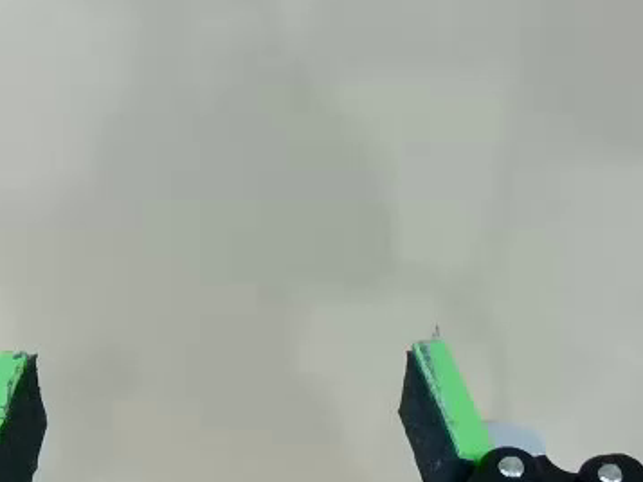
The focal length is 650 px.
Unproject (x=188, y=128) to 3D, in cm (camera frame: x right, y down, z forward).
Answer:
(-5.2, -4.4, 25.0)

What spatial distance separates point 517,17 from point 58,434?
0.258 m

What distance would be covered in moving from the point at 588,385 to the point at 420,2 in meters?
0.174

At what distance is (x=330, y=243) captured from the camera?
0.252 m

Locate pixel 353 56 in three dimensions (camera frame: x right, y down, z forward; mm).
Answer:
(14, -73, 255)

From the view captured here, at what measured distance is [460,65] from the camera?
257mm

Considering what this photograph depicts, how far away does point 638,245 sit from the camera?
25.8 cm

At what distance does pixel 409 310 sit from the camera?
0.253 m

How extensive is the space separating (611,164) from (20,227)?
0.812 feet

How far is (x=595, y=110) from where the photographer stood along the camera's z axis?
259 millimetres

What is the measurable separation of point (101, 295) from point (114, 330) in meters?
0.014

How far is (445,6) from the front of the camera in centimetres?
25.7

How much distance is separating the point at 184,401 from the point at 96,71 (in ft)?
0.456

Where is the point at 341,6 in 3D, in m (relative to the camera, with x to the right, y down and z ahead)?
(0.010, -0.095, 0.255)

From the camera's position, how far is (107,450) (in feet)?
0.805

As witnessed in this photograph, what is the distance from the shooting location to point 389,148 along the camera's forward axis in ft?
0.835

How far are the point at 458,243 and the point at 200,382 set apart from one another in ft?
0.374

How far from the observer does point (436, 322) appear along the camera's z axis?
0.831ft
